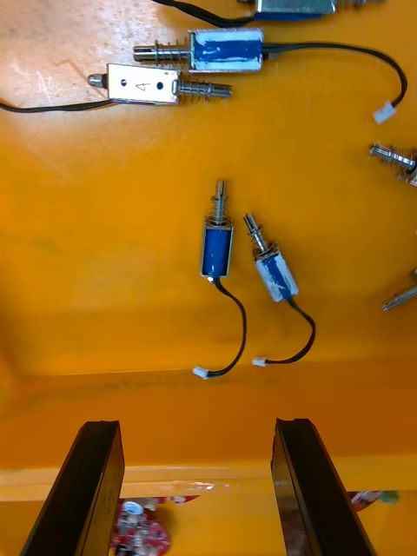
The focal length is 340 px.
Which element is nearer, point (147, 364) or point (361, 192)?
point (361, 192)

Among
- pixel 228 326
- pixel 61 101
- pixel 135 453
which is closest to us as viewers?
pixel 61 101

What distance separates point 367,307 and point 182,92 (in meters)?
0.161

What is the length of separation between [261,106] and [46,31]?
9.9cm

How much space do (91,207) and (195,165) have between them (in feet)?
0.197

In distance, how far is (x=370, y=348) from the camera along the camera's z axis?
0.223 meters

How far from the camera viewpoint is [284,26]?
0.467ft

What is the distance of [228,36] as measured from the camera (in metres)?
0.135

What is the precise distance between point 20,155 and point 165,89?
0.272ft

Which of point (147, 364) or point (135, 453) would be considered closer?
point (135, 453)

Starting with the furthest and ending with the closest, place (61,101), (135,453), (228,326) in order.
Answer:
(228,326) → (135,453) → (61,101)

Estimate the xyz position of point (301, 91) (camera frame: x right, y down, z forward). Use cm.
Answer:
(4.6, -8.1, 15.4)

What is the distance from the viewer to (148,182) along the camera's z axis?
175mm

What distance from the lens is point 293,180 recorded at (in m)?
0.173

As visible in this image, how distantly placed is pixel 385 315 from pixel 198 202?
0.446 ft

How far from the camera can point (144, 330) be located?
8.68 inches

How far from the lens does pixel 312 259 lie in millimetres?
194

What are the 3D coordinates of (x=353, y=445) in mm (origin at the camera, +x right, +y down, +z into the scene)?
(82, 94, 181)

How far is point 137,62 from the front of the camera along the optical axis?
150mm

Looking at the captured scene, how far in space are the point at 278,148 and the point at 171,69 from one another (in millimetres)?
62

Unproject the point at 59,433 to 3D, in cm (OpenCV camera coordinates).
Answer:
(-8.4, 9.9, 20.3)

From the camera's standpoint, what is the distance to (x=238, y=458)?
181 mm

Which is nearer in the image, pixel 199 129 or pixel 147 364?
pixel 199 129
